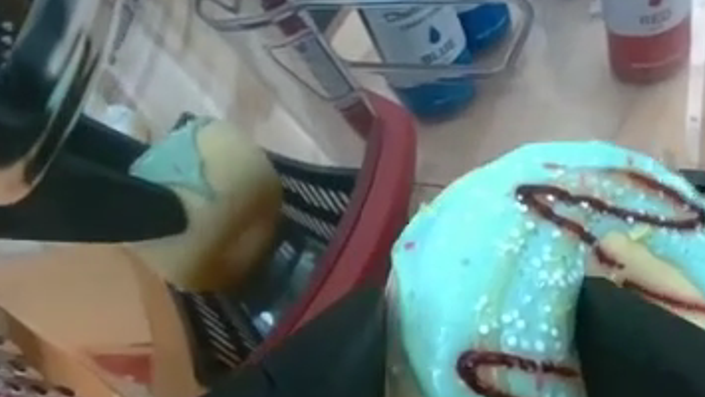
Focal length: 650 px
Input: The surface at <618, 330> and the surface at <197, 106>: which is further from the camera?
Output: The surface at <197, 106>.
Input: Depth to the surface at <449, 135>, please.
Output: 0.266 m.
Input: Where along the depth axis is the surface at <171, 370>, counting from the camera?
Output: 0.137 m.
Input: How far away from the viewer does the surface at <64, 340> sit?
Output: 0.121 m.
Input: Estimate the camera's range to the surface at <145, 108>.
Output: 0.121 m.
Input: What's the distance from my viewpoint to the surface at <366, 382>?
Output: 0.084 m.
